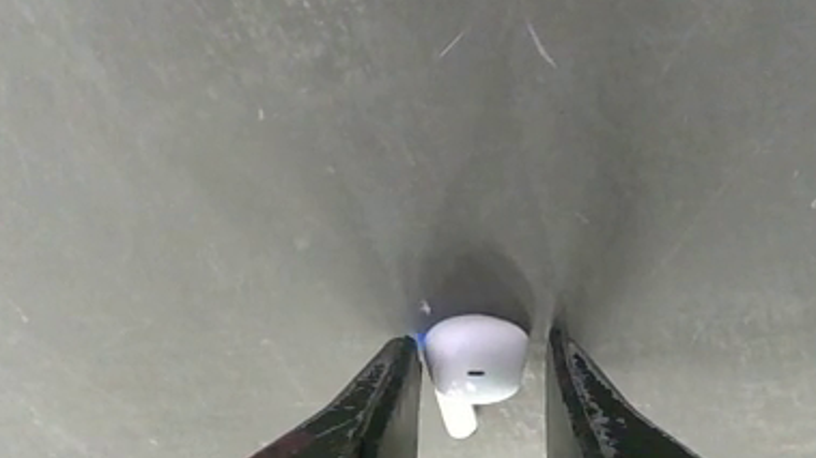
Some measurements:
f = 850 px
The camera is separated from the white earbud by 6 inches.
